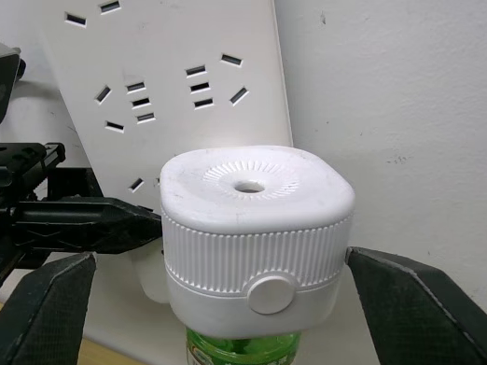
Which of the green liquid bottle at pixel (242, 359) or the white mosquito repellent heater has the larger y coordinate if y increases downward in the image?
the green liquid bottle

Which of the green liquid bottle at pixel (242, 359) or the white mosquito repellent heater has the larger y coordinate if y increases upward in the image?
the white mosquito repellent heater

